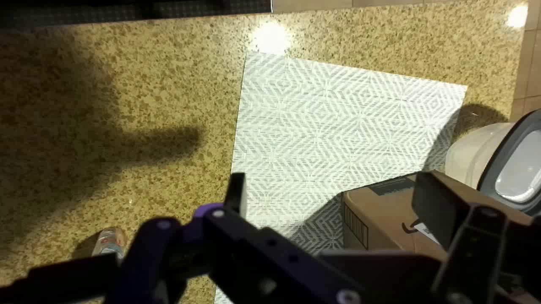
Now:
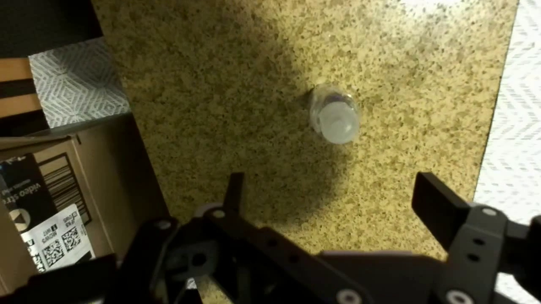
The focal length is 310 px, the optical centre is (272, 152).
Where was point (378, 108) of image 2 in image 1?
hidden
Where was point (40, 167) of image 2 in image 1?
out of view
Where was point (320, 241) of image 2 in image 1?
out of view
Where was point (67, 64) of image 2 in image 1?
out of view
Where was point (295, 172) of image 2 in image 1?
hidden
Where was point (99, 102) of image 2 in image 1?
out of view
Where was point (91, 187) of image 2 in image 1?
out of view
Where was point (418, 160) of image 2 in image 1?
hidden
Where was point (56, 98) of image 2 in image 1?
out of view
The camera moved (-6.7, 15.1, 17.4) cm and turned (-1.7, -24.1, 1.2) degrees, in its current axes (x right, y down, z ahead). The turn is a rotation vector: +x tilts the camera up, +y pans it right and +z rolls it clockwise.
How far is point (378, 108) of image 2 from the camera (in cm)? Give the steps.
Same point in image 1: hidden, so can't triangulate
Depth by eye ~ 27.5 cm
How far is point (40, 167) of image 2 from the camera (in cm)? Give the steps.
Same point in image 1: out of view, so can't triangulate
Depth by eye ~ 27.8 cm
